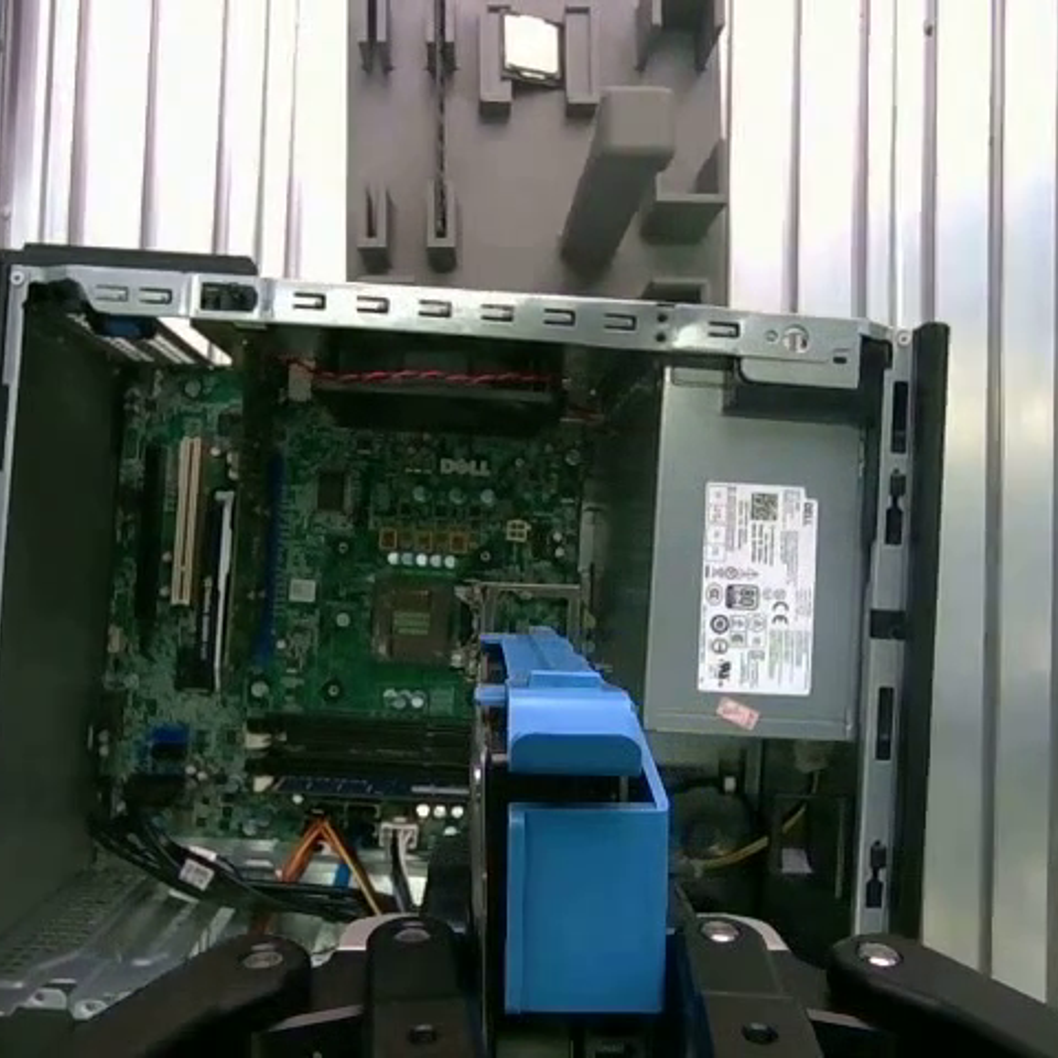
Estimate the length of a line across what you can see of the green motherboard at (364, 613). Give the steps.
Actual size ≈ 24.8 cm
Edges: (112, 596), (590, 629)
Size in pixels = sqrt((590 - 112)^2 + (629 - 596)^2) = 479 px
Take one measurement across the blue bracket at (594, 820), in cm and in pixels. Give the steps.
Actual size ≈ 2.0 cm
Edges: (511, 829), (667, 814)
Size in pixels = sqrt((667 - 511)^2 + (829 - 814)^2) = 157 px
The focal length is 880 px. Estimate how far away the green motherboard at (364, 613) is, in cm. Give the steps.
Depth = focal length * actual size / size in pixels = 880 * 24.8 / 479 = 45.6 cm
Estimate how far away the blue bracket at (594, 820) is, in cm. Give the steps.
Depth = focal length * actual size / size in pixels = 880 * 2.0 / 157 = 11.2 cm
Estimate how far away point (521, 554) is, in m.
0.46
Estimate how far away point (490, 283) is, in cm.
48.0
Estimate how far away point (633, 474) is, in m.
0.37
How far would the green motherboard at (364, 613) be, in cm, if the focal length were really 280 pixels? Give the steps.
Depth = focal length * actual size / size in pixels = 280 * 24.8 / 479 = 14.5 cm
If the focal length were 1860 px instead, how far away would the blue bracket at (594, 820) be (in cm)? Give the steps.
Depth = focal length * actual size / size in pixels = 1860 * 2.0 / 157 = 23.7 cm
